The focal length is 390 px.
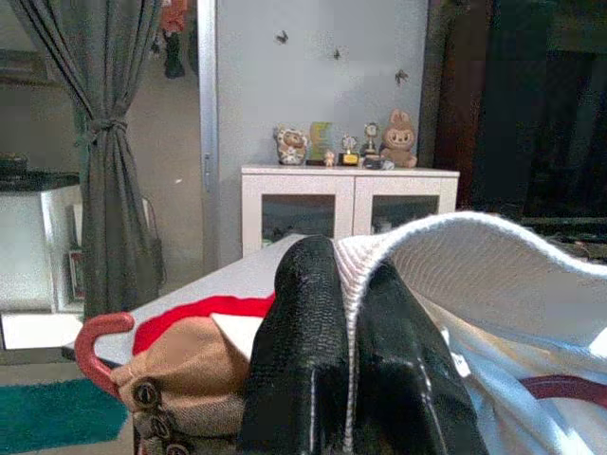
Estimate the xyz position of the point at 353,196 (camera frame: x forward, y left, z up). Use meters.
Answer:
(1.249, -0.148, 0.102)

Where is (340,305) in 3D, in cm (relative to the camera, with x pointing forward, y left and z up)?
(6.4, -0.5, -1.3)

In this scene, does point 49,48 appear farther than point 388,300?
Yes

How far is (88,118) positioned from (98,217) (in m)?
0.330

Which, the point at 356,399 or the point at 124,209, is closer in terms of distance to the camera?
the point at 356,399

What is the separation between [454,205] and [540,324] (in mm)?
1302

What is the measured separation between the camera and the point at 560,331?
9.5 centimetres

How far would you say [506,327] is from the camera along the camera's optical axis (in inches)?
3.80

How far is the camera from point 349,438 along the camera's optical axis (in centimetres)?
6.1

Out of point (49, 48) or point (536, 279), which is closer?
point (536, 279)

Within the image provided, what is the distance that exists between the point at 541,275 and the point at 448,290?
0.019m

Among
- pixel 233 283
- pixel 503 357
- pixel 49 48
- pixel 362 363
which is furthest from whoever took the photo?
pixel 49 48

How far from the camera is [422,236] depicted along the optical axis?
74mm

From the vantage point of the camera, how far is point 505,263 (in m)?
0.076

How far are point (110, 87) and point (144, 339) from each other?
1081mm

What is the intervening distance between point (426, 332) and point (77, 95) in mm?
1476

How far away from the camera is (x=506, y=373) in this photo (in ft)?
0.343

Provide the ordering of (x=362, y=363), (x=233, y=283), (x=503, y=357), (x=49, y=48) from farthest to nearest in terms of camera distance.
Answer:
1. (x=49, y=48)
2. (x=233, y=283)
3. (x=503, y=357)
4. (x=362, y=363)

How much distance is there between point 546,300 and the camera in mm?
85

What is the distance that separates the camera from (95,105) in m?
1.251

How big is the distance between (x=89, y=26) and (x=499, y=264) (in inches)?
58.60

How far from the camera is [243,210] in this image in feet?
3.922

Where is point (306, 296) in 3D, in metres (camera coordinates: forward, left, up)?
(0.065, 0.000, -0.012)
